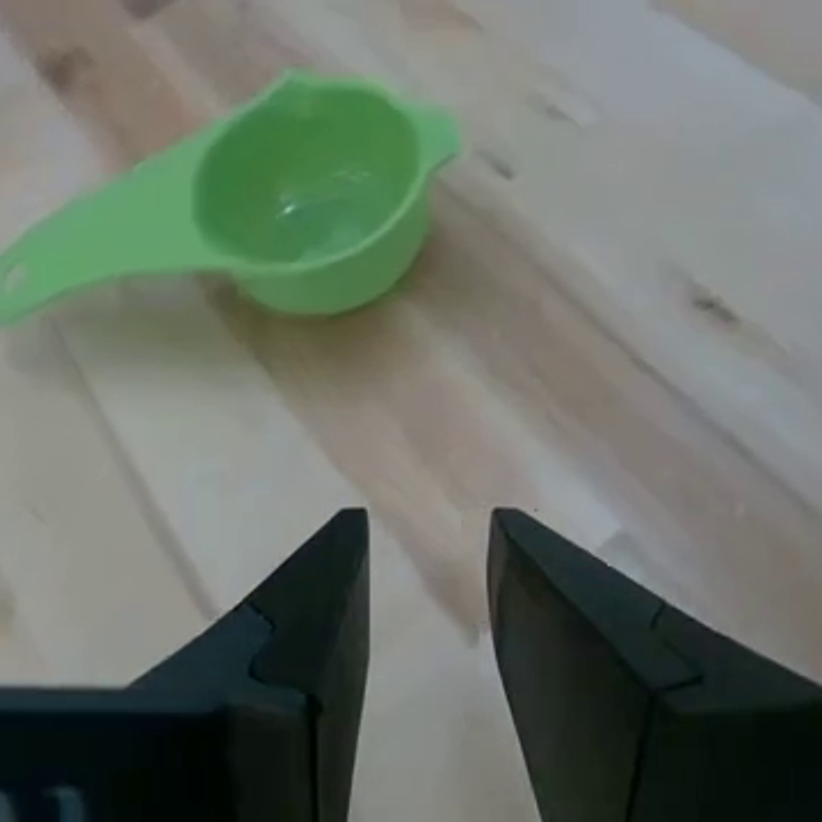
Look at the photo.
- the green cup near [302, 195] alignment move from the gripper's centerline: left by 1.2 inches, up by 1.6 inches
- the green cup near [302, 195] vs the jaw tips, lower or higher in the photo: higher
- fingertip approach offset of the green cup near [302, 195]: 5.3 inches
